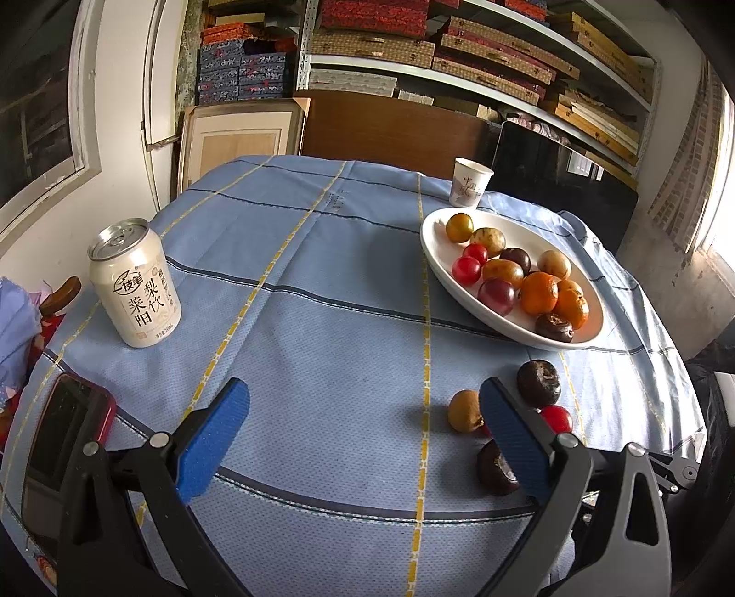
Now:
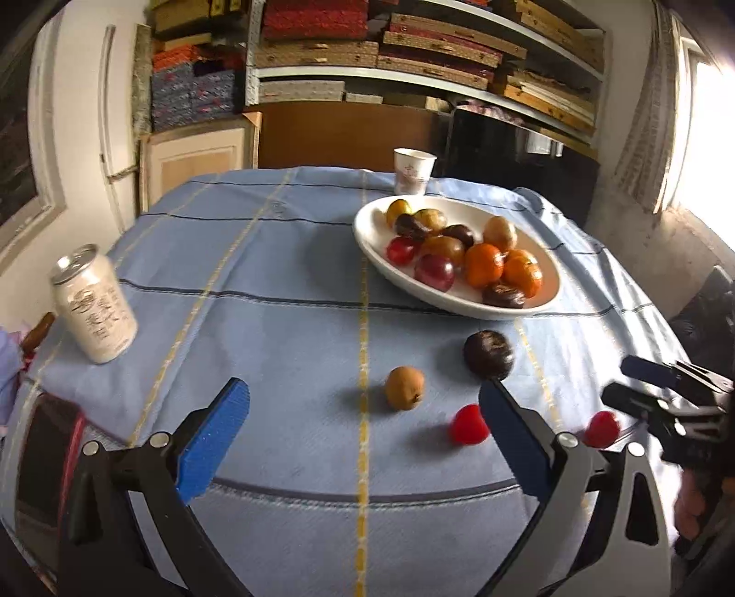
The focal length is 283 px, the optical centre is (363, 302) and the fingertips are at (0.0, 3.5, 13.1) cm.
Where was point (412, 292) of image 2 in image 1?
[474, 313]
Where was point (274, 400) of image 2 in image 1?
[335, 410]
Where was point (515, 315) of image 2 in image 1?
[564, 348]
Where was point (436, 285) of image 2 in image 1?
[497, 309]
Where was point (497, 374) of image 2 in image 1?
[544, 404]
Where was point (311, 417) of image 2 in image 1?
[374, 431]
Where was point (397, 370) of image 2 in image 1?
[462, 393]
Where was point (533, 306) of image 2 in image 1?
[581, 341]
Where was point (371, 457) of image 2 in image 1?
[430, 475]
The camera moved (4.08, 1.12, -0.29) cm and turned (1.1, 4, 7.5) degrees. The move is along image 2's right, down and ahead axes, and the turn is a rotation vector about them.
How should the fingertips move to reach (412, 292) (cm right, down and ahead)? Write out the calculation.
Same point in image 1: (474, 313)
Lens distortion: too large to triangulate
Depth ~ 24.4 cm
Right of the camera = (x - centre x) * depth / focal length = (412 - 363) * 24.4 / 283 = 4.2 cm
Down from the camera = (y - centre y) * depth / focal length = (292 - 302) * 24.4 / 283 = -0.9 cm
From the fingertips = (right, down, depth) - fingertips = (4.2, -0.9, 24.4) - (0.0, 3.5, 13.1) = (4.2, -4.4, 11.3) cm
Between the fingers? no
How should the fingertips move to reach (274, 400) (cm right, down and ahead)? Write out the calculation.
Same point in image 1: (335, 410)
Lens distortion: too large to triangulate
Depth ~ 17.9 cm
Right of the camera ~ -6.1 cm
Down from the camera ~ 6.7 cm
From the fingertips = (right, down, depth) - fingertips = (-6.1, 6.7, 17.9) - (0.0, 3.5, 13.1) = (-6.1, 3.2, 4.8) cm
Between the fingers? no
